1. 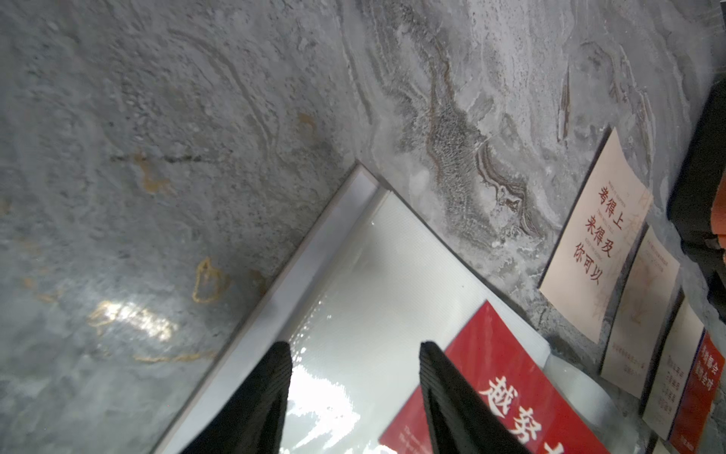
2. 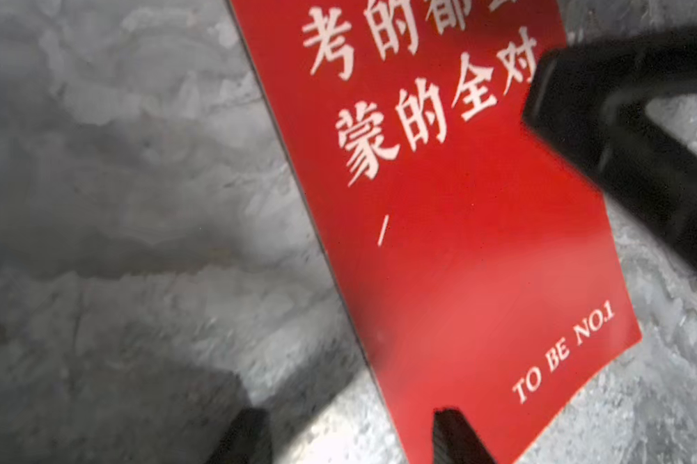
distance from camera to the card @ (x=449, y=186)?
124 mm
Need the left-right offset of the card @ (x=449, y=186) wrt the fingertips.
25 mm right
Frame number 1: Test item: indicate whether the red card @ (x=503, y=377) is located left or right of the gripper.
Right
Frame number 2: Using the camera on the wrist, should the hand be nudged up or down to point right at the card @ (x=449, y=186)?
Up
